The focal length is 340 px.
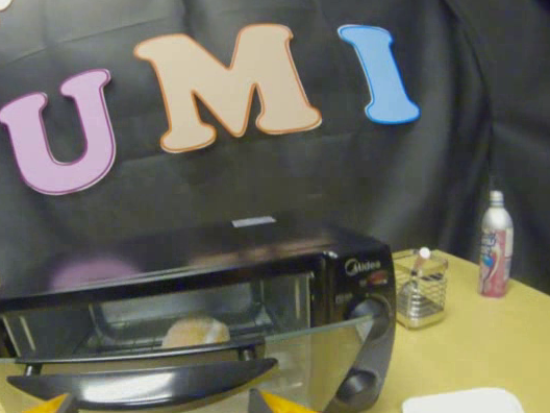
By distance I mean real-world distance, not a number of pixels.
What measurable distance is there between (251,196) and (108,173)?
0.310 meters

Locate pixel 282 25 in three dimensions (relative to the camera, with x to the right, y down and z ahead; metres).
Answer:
(0.062, -0.497, 0.716)

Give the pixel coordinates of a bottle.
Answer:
(495, 245)

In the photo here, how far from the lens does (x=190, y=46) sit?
67.7 cm

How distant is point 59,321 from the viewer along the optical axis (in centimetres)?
27.2

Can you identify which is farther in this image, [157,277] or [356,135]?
[356,135]

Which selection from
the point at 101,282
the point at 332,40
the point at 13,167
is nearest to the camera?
the point at 101,282

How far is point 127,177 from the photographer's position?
674 millimetres

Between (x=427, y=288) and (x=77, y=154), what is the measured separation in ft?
2.415

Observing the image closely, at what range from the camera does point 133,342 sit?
0.372m

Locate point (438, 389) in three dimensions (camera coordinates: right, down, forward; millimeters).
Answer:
(206, 210, 302)

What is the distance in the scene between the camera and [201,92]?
0.687 metres

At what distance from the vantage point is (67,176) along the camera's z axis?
653 millimetres

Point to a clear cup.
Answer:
(420, 289)

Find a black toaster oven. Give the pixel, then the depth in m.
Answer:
(343, 278), 0.231 m

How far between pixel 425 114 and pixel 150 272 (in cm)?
82.5

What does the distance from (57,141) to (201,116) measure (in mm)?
333

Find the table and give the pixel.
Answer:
[541, 346]

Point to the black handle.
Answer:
(143,386)

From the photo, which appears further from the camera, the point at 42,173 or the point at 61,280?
the point at 42,173

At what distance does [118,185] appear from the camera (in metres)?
0.672

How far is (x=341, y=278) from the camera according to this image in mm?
231
